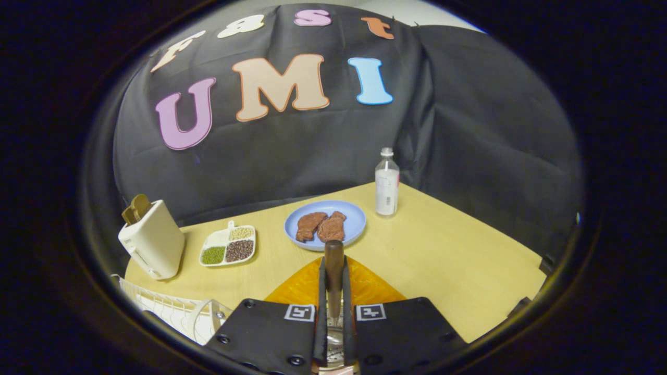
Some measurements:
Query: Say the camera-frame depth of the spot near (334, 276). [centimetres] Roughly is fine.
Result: Its depth is about 11 cm.
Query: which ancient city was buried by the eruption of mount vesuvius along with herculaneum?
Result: pompeii
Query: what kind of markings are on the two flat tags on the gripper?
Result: black and white square markers
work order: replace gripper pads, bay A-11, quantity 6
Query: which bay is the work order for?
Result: bay A-11
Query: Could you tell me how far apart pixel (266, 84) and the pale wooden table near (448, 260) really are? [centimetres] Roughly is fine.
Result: Looks like 82 cm.
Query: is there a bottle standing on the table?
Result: yes, there's a bottle standing on the table.
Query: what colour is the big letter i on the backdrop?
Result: the letter i is light blue.
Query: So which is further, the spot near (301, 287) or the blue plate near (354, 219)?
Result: the blue plate
